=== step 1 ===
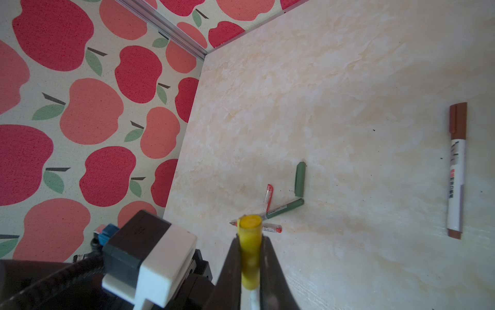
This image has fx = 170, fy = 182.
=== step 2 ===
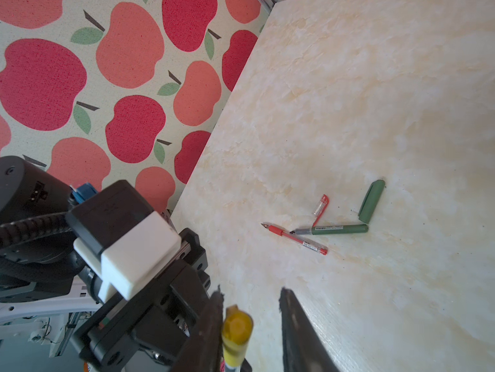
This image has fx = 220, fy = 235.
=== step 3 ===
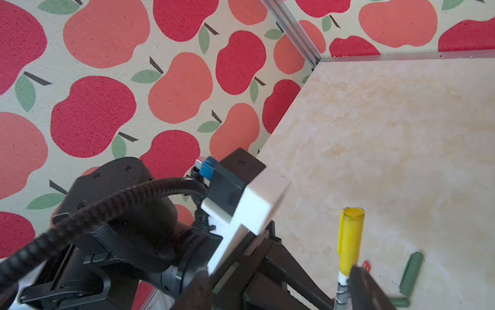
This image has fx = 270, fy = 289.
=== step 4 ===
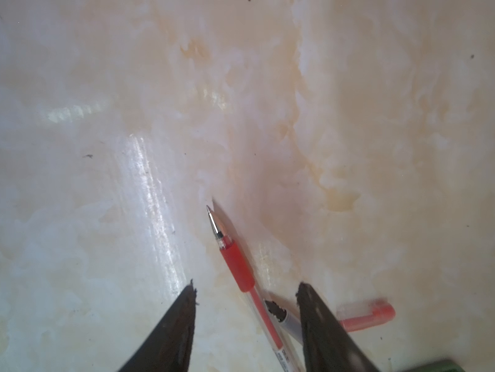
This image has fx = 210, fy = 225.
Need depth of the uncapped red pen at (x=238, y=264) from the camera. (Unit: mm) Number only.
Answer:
129
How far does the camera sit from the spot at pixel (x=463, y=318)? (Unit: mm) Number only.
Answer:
152
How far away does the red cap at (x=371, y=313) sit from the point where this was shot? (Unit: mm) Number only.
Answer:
147
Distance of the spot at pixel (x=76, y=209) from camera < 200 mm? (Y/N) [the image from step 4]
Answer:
Y.
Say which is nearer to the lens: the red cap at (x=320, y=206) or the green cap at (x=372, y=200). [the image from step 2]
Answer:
green cap
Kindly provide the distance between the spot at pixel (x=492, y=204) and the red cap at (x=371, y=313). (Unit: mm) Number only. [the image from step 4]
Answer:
101
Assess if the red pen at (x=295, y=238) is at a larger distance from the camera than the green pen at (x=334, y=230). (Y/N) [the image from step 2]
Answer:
Y.
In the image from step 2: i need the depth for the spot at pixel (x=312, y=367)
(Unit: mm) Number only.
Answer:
59
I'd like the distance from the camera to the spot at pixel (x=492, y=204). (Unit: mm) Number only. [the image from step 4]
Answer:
133
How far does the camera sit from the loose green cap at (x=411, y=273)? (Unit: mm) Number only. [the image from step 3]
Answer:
358
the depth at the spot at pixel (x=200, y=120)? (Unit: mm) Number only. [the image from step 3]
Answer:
771
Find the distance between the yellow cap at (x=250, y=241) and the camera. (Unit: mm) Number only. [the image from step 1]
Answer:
82
